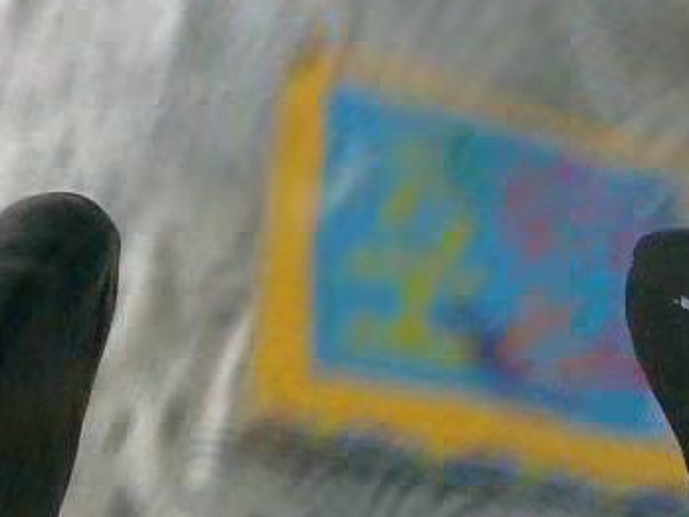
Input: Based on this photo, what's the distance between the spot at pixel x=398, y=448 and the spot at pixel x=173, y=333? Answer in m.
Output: 0.07
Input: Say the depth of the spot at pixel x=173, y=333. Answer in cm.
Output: 23
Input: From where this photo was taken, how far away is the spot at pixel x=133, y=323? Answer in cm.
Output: 22
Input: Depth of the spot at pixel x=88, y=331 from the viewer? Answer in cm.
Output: 9
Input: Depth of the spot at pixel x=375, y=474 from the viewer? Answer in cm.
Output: 22
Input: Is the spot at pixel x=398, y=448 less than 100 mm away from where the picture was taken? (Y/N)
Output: N
